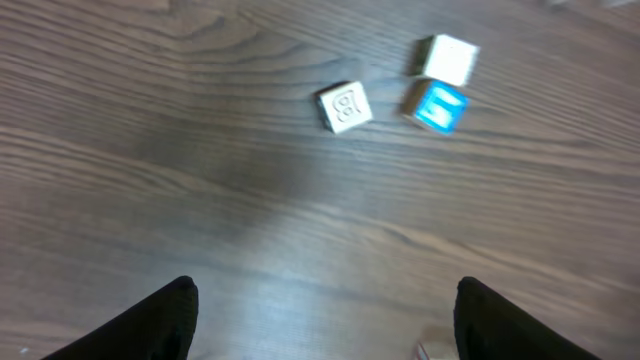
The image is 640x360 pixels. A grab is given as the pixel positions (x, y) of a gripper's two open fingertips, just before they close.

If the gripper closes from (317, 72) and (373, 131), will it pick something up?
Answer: Yes

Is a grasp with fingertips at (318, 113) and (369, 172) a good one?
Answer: No

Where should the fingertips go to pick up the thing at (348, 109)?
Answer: [[309, 120], [372, 93]]

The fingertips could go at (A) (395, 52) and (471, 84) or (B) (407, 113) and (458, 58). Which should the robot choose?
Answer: A

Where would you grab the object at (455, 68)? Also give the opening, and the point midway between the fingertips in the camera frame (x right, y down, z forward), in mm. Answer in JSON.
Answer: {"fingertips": [[398, 80], [466, 92]], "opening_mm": 58, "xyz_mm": [88, -74, 256]}

